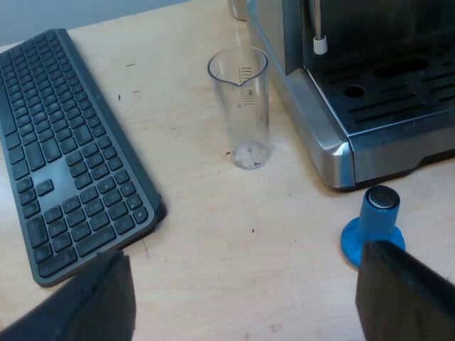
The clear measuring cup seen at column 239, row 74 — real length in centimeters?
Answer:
12.0 cm
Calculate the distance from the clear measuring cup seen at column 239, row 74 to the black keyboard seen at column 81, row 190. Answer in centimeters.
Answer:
19.5 cm
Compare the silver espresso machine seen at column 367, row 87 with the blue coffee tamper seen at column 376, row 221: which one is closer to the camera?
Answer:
The blue coffee tamper
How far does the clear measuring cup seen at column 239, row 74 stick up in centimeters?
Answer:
11.4 cm
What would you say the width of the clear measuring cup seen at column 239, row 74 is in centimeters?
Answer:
4.6 cm
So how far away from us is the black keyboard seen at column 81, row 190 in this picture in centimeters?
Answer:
43.6 cm
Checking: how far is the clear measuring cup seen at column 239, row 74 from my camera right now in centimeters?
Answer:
40.1 cm
